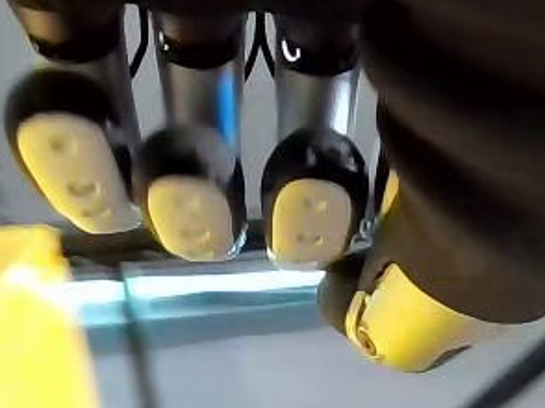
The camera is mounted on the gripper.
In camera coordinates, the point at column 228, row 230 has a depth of 132 millimeters.
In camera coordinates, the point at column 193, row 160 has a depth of 121 millimeters.
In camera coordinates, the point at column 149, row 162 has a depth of 120 millimeters.
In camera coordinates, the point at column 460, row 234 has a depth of 71 millimeters.
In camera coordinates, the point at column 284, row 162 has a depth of 124 millimeters.
